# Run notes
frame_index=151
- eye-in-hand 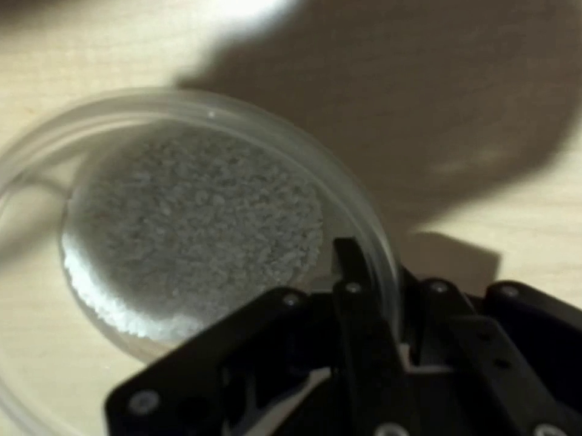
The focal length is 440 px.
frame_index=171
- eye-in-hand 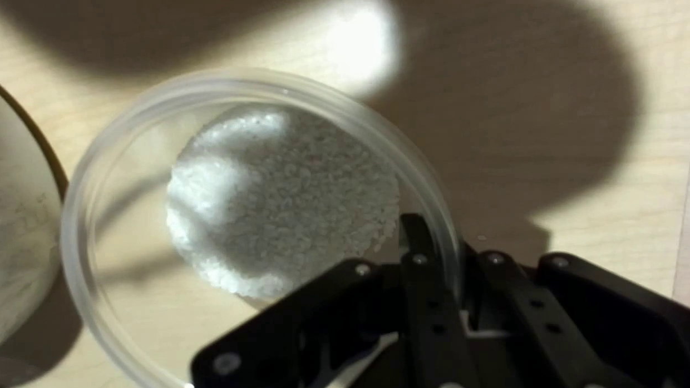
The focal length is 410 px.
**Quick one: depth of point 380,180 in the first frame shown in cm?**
20.6 centimetres

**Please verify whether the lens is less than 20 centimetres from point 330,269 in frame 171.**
Yes

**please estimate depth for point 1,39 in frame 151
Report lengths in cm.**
18.0 centimetres

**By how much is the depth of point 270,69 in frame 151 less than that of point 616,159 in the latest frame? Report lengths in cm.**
4.4 centimetres

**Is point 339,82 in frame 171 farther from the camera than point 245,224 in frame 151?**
Yes

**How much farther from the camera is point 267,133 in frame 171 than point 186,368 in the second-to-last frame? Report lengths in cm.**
7.9 centimetres

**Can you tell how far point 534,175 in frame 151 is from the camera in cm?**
20.8 centimetres

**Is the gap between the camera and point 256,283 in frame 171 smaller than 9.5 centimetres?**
No

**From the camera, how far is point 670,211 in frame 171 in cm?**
23.7 centimetres

